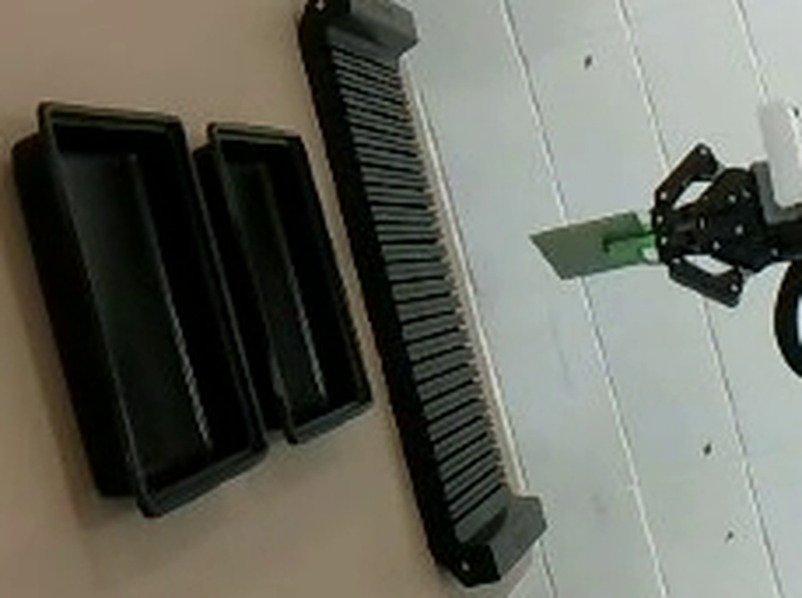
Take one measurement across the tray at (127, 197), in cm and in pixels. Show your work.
True size ≈ 18.9 cm
Opposite edges: (87, 109), (188, 498)
Size in pixels = √((188 - 87)² + (498 - 109)²) = 402 px
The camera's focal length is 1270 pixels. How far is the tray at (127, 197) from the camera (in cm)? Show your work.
Distance = focal length × true size / size in pixels = 1270 × 18.9 / 402 = 59.7 cm
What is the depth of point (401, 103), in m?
1.091
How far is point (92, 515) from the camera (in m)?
0.541
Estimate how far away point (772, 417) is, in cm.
206.5
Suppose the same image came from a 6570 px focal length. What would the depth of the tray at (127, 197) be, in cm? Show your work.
Distance = focal length × true size / size in pixels = 6570 × 18.9 / 402 = 308.9 cm
